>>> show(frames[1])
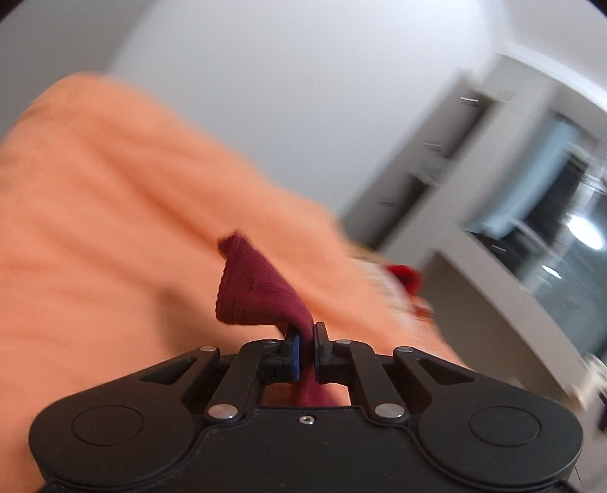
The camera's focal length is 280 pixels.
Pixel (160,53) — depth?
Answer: around 0.78 m
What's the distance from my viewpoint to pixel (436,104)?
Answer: around 1.61 m
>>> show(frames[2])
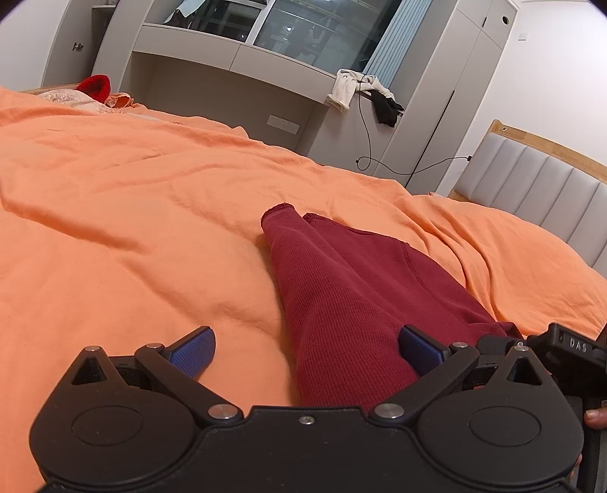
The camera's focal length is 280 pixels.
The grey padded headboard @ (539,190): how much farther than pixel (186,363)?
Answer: around 0.82 m
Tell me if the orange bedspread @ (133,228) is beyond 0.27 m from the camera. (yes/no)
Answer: no
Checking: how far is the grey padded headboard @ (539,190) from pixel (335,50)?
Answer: around 2.07 m
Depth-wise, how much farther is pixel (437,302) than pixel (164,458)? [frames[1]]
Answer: around 2.03 m
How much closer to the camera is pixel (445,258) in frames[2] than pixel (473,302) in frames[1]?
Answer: 1.47 m
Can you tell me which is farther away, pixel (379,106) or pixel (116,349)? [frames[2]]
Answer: pixel (379,106)
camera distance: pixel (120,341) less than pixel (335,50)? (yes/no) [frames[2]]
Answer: yes
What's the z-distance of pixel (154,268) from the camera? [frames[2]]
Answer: around 0.17 m
